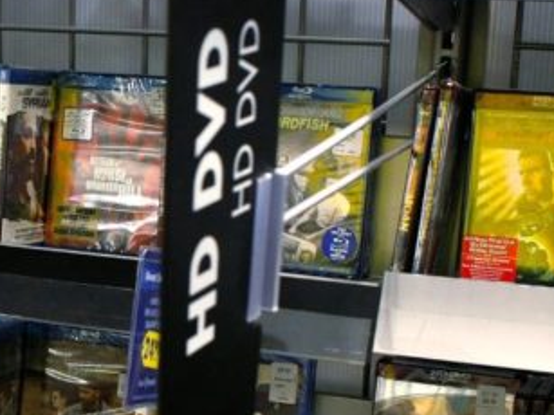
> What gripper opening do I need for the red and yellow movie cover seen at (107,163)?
I'd estimate 11 cm.
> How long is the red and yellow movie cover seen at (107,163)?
18 cm end to end.
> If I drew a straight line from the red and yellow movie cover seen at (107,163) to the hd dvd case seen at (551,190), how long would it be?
It's about 44 cm.
